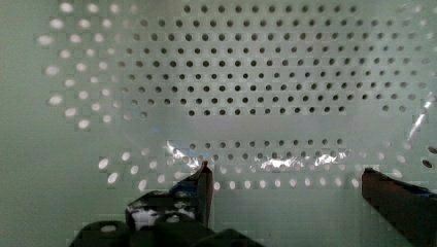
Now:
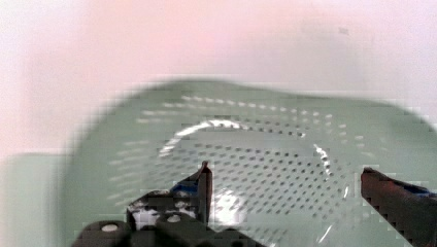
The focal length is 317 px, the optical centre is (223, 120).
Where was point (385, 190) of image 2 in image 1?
on the gripper
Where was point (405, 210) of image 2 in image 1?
on the gripper
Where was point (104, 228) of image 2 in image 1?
on the gripper
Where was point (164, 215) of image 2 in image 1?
on the gripper
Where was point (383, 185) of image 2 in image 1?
on the gripper
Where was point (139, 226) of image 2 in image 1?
on the gripper
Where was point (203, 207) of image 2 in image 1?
on the gripper
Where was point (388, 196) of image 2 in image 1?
on the gripper
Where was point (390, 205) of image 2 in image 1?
on the gripper
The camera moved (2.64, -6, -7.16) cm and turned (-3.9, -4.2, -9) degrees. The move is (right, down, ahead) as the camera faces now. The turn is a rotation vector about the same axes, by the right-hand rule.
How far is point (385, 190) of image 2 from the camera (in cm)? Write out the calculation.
Same point in image 1: it moves with the camera, so can't triangulate
Depth ≈ 14.9 cm
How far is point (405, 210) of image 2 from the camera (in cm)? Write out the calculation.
Same point in image 1: it moves with the camera, so can't triangulate
Depth ≈ 13.3 cm
